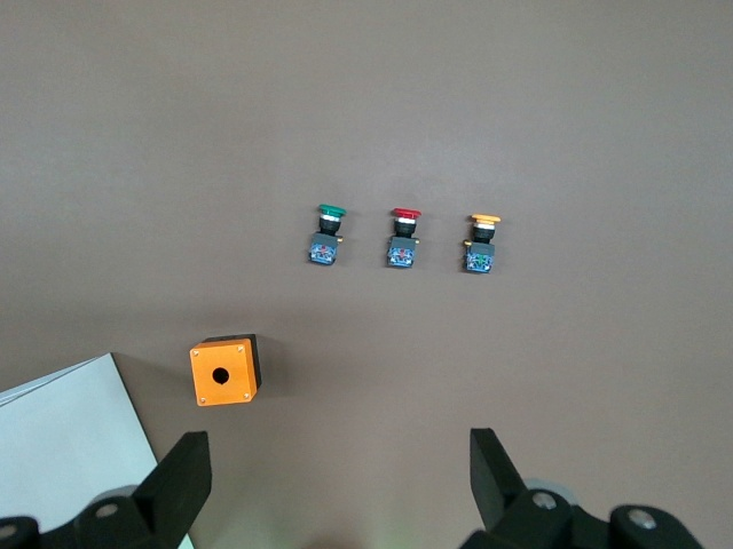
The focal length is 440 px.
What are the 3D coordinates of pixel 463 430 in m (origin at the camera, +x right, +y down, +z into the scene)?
(0.139, 0.228, 0.653)

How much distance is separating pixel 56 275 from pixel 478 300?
59.7 centimetres

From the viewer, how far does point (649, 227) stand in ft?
2.027

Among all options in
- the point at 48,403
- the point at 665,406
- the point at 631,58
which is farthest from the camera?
the point at 665,406

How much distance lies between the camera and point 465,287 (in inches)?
24.69

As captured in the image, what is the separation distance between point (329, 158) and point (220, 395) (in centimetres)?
34.8

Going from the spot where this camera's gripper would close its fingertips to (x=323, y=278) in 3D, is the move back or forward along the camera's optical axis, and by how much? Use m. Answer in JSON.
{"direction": "forward", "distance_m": 0.461}

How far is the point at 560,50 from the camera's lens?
589 millimetres

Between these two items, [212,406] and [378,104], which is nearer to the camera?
[378,104]

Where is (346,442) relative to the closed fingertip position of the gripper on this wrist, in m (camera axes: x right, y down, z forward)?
(-0.023, 0.186, 0.490)

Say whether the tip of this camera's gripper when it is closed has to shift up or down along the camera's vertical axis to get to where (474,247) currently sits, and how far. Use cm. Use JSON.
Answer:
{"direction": "up", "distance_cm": 9.8}

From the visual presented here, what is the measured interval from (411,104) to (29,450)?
1.937 ft

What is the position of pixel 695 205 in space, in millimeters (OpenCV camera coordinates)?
(458, -100, 615)

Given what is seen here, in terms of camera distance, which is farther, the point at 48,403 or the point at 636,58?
the point at 636,58

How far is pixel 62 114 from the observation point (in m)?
0.595

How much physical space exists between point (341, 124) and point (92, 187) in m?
0.355

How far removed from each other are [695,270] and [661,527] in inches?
26.46

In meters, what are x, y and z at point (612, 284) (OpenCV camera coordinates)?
(0.346, 0.011, 0.627)

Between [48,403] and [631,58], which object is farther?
[631,58]

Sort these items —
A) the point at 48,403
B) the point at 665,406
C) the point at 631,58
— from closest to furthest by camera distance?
the point at 48,403, the point at 631,58, the point at 665,406

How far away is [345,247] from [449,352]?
21.2 cm

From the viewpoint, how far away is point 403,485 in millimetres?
663

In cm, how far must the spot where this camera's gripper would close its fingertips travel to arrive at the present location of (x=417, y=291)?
47.2

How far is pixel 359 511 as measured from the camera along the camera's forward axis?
66.7 cm

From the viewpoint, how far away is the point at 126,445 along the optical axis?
1.942 ft

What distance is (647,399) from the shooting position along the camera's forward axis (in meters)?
0.648

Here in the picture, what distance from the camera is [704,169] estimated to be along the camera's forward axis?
0.609 meters
